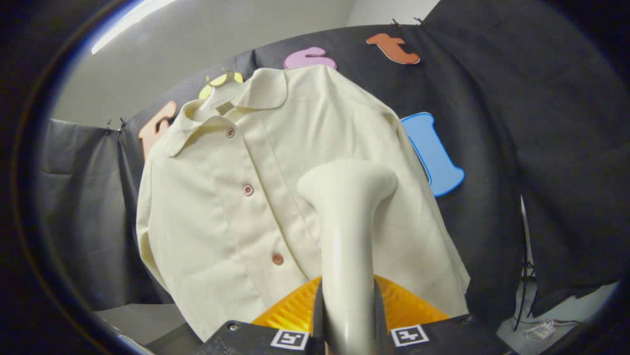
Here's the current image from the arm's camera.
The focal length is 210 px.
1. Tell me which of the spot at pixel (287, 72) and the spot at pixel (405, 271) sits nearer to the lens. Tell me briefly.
Pretty sure it's the spot at pixel (405, 271).
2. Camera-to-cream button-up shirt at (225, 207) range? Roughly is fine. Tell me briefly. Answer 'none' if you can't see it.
It's about 241 mm away.
